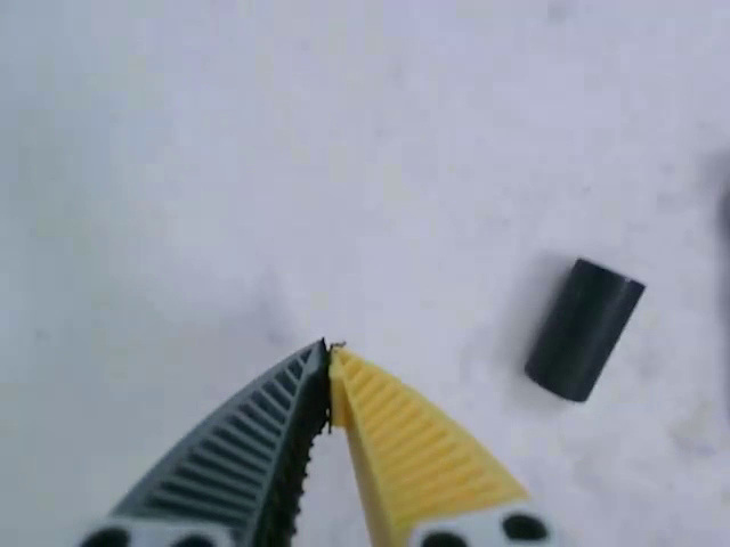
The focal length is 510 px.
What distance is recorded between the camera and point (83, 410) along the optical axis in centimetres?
19.0

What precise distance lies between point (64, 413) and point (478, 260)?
6.28 inches

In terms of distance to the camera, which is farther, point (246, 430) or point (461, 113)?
point (461, 113)

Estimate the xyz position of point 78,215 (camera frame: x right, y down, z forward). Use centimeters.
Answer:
(-10.1, -2.1, 18.2)

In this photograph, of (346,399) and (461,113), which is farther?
(461,113)

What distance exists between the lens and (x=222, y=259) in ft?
0.571

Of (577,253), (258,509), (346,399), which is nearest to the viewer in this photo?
(258,509)

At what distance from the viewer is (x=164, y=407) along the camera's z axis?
0.184 meters

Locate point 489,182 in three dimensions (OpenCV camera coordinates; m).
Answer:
(0.037, -0.028, 0.156)

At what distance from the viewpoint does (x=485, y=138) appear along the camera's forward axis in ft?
0.508

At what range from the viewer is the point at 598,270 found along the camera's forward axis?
0.145 m

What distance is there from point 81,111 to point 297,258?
9.0 centimetres

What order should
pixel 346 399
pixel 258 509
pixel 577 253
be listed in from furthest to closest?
pixel 577 253
pixel 346 399
pixel 258 509

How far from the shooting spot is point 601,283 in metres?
0.144

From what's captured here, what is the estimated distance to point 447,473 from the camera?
0.089 meters

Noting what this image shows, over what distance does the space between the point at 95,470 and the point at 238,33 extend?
6.37 inches

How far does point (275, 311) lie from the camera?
173 mm

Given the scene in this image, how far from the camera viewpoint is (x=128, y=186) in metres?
0.177

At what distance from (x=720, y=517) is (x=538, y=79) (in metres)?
0.142

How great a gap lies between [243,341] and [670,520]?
14.6 centimetres

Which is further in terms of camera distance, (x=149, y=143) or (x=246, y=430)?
(x=149, y=143)

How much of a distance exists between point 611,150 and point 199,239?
0.132m

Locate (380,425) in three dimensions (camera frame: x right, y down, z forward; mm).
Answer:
(3, 29, 101)
